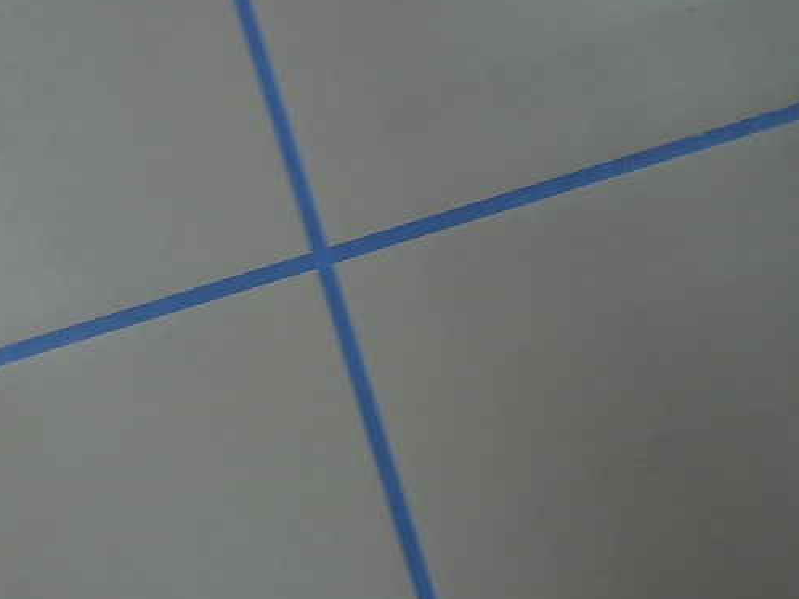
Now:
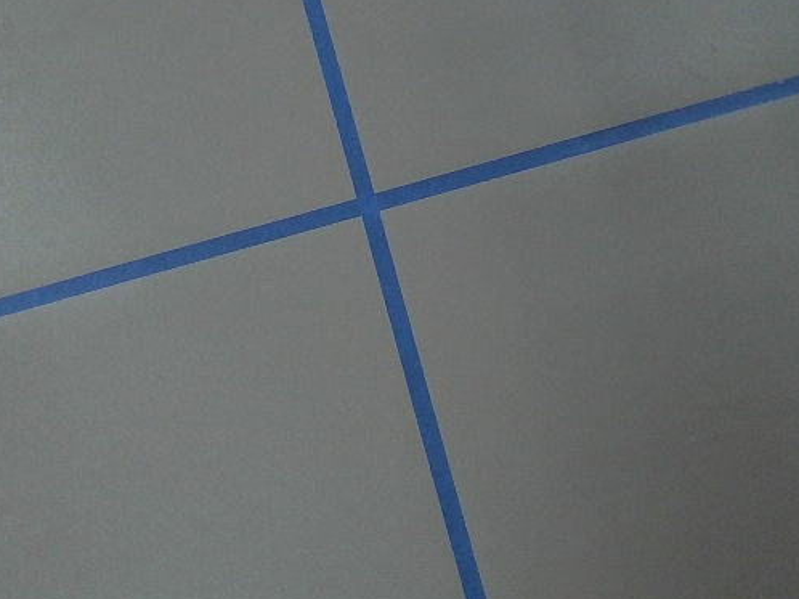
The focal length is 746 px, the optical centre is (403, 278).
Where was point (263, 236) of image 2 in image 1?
[226, 290]
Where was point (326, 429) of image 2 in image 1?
[288, 471]
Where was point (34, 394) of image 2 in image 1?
[9, 447]
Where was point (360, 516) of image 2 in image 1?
[322, 553]
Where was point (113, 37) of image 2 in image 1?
[80, 108]
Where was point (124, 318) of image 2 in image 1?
[94, 372]
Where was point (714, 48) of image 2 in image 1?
[638, 105]
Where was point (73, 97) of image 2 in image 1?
[43, 164]
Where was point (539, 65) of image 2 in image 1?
[478, 124]
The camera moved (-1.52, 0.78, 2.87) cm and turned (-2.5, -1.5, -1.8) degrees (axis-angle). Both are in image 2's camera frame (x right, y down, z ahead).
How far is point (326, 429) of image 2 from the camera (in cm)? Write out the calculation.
Same point in image 1: (288, 471)
Lens distortion: small
Corrected for the turn = (288, 471) rotated by (2.5, 1.5, 1.8) degrees = (304, 433)
Shift in x = 304 - 326 = -22 px
Pixels from centre = 304 - 403 = -99 px
Depth = (focal length * move right - pixels from centre * move ahead) / shift = (746 * (-1.52) - (-99) * 2.87) / (-22) = (-1133.92 - (-284.13)) / (-22) = -849.79 / (-22) = 38.6 cm
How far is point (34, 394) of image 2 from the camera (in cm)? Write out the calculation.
Same point in image 1: (9, 447)
Lens distortion: small
Corrected for the turn = (9, 447) rotated by (2.5, 1.5, 1.8) degrees = (32, 399)
Shift in y = 399 - 394 = 5 px, too small to triangulate
Depth: about 39.7 cm
